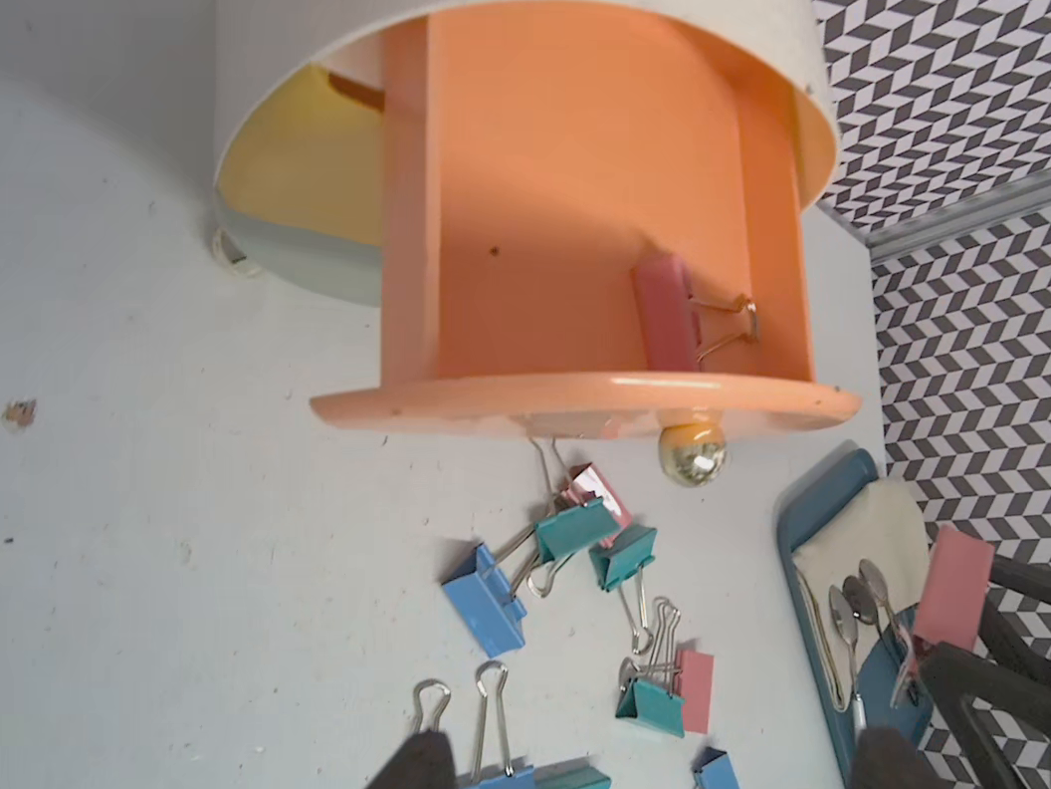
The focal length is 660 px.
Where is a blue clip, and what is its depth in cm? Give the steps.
Pixel: (482, 595)
Edges: (463, 563), (514, 648)
Size in pixels = sqrt((514 - 463)^2 + (648 - 563)^2) = 99 px
True size: about 5.5 cm
Distance = focal length * true size / size in pixels = 660 * 5.5 / 99 = 36.7 cm
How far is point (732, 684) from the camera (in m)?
0.544
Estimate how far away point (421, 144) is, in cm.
17.3
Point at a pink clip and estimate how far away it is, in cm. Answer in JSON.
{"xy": [695, 665], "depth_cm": 49.8}
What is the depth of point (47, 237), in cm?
27.2
